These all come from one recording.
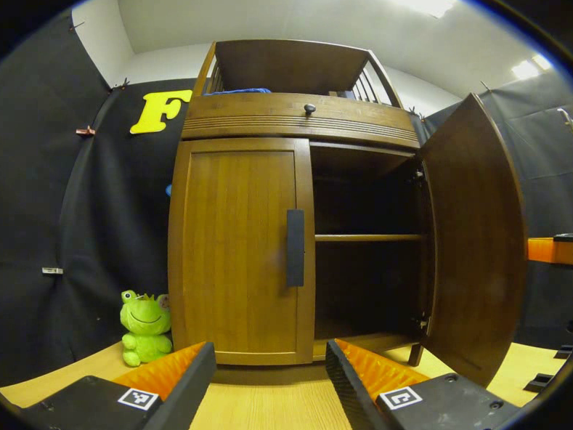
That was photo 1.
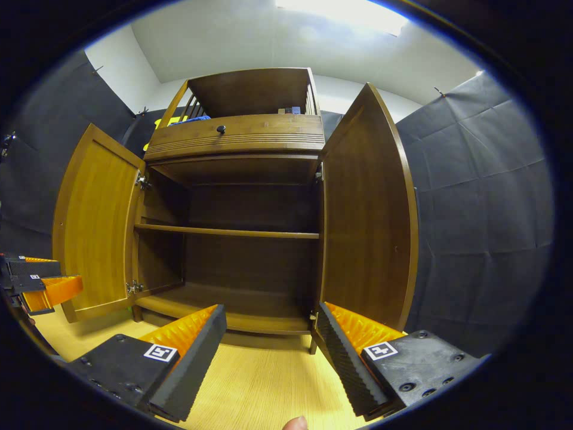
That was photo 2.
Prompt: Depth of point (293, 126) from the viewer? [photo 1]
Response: About 47.8 cm

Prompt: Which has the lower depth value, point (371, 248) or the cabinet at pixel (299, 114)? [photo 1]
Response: The cabinet at pixel (299, 114)

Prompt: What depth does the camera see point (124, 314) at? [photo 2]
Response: About 41.2 cm

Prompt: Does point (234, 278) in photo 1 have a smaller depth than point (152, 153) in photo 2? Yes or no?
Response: Yes

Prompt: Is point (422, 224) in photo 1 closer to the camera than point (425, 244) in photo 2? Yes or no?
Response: Yes

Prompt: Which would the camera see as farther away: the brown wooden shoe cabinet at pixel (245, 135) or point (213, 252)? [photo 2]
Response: Point (213, 252)

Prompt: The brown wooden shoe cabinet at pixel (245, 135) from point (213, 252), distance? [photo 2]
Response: About 53.6 cm

